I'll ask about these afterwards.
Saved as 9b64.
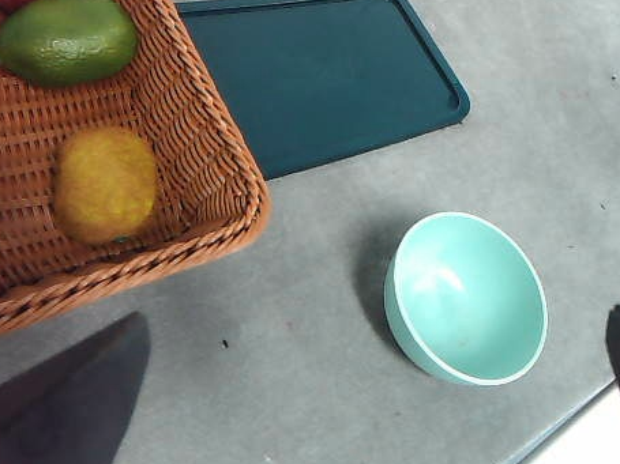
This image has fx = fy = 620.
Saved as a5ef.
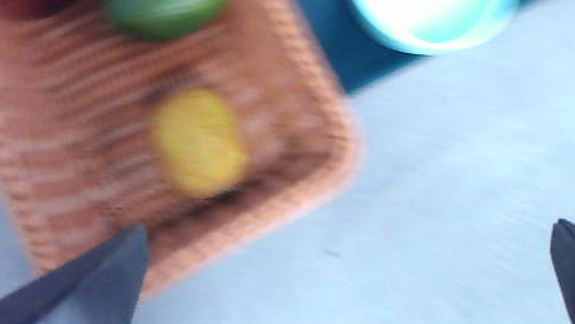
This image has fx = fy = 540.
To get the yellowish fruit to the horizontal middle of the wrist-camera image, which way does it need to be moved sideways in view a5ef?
Right.
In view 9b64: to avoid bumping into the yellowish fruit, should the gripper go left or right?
Right.
